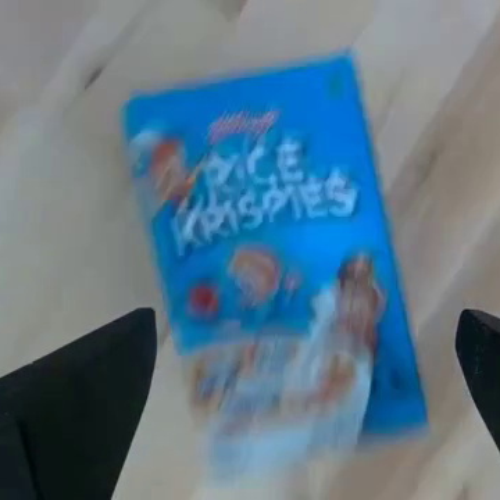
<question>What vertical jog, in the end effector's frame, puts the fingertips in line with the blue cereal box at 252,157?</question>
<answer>up 1.3 in</answer>
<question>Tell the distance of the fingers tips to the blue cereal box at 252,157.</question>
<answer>2.4 in</answer>
